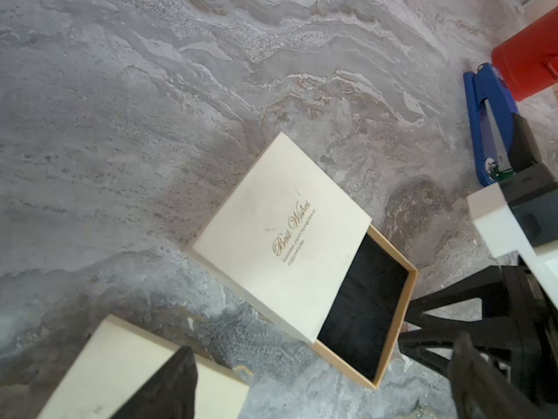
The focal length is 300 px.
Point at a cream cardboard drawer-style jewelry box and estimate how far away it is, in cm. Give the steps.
Position in the image: (290, 242)
Edge pixels: (232, 191), (400, 327)
Size in the image = sqrt((400 - 232)^2 + (327 - 191)^2) = 216 px
Actual size ≈ 15.2 cm
Depth = focal length * actual size / size in the image = 300 * 15.2 / 216 = 21.1 cm
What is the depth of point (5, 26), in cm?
17.5
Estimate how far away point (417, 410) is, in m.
0.25
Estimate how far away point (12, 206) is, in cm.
15.7
